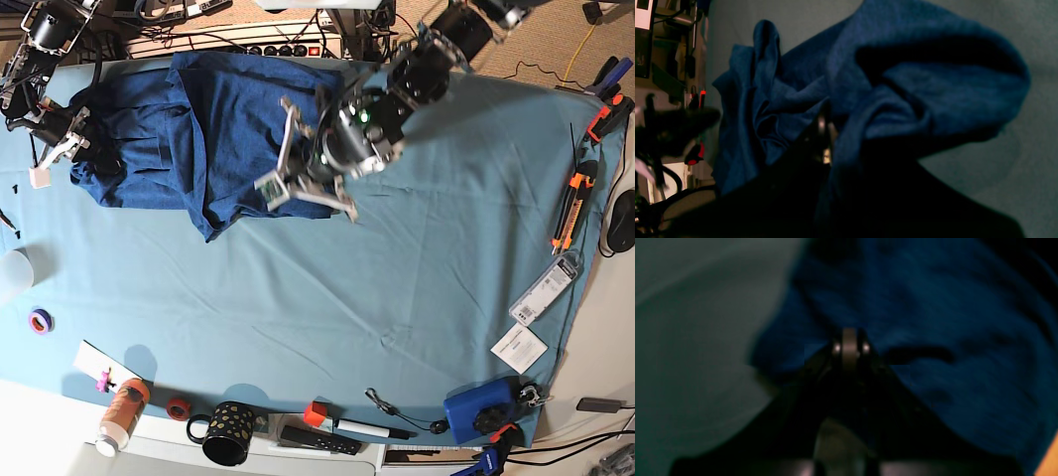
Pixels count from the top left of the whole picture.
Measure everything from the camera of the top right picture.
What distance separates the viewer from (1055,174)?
74mm

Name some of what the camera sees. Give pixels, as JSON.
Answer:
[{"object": "t-shirt", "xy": [932, 82]}, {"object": "table", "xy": [1015, 165]}]
